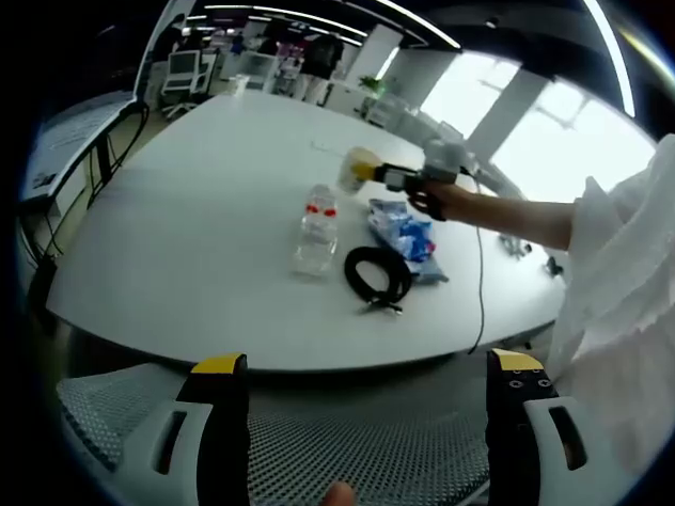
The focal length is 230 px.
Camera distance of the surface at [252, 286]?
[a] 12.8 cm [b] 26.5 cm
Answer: b
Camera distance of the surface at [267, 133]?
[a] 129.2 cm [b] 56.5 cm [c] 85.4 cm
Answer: b
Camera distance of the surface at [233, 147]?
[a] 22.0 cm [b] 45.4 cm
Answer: b
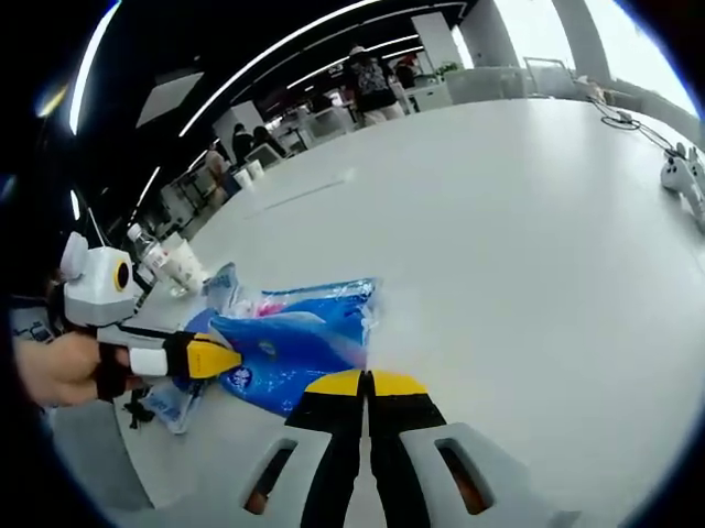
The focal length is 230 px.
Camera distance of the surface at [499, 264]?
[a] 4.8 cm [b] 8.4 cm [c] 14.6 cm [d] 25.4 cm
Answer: c
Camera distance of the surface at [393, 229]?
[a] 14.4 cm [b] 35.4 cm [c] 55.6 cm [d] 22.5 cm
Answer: d
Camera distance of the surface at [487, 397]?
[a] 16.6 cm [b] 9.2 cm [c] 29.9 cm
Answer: b
